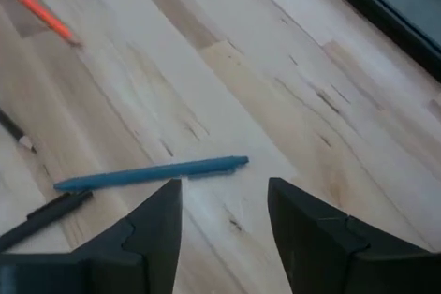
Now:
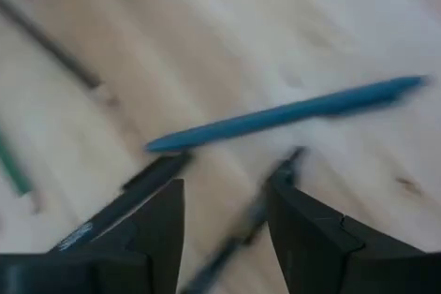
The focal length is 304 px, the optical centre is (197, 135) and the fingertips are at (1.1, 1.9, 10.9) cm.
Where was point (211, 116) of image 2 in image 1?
[110, 168]
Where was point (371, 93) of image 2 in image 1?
[218, 164]
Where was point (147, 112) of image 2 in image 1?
[59, 161]
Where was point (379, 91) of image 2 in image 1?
[223, 163]
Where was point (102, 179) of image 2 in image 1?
[9, 209]
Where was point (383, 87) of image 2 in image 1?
[226, 161]
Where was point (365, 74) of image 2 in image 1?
[216, 153]
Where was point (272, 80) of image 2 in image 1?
[157, 149]
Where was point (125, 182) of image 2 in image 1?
[30, 212]
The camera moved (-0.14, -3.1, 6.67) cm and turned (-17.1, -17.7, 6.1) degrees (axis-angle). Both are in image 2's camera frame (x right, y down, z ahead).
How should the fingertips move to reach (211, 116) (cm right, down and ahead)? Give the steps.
In image 1: (110, 168)
Lens distortion: small
Without the rotation = (110, 168) rotated by (17.1, 17.7, -6.1) degrees = (205, 80)
Shift in y = 80 − 116 = -36 px
Pixels from centre = 80 − 135 = -55 px
Depth = (focal length × move down − pixels from centre × move ahead) ÷ shift = (304 × (-3.1) − (-55) × 6.67) ÷ (-36) = (-942.4 − (-366.85)) ÷ (-36) = -575.55 ÷ (-36) = 16.0 cm
Right of the camera = (x − centre x) × depth ÷ focal length = (211 − 197) × 16.0 ÷ 304 = 0.7 cm
Down from the camera = (y − centre y) × depth ÷ focal length = (116 − 135) × 16.0 ÷ 304 = -1.0 cm
Offset = (right, down, depth) − fingertips = (0.7, -1.0, 16.0) − (1.1, 1.9, 10.9) = (-0.4, -2.9, 5.1) cm
Would closing now pinch that exact spot? no
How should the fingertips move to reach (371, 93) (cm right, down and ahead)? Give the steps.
In image 1: (218, 164)
Lens distortion: small
Without the rotation = (218, 164) rotated by (17.1, 17.7, -6.1) degrees = (318, 62)
Shift in x = 318 − 371 = -53 px
Pixels from centre = 318 − 197 = 121 px
Depth = (focal length × move right − pixels from centre × move ahead) ÷ shift = (304 × (-0.14) − 121 × 6.67) ÷ (-53) = (-42.56 − 807.07) ÷ (-53) = -849.63 ÷ (-53) = 16.0 cm
Right of the camera = (x − centre x) × depth ÷ focal length = (371 − 197) × 16.0 ÷ 304 = 9.2 cm
Down from the camera = (y − centre y) × depth ÷ focal length = (93 − 135) × 16.0 ÷ 304 = -2.2 cm
Offset = (right, down, depth) − fingertips = (9.2, -2.2, 16.0) − (1.1, 1.9, 10.9) = (8.1, -4.1, 5.1) cm
Would closing now pinch that exact spot? no
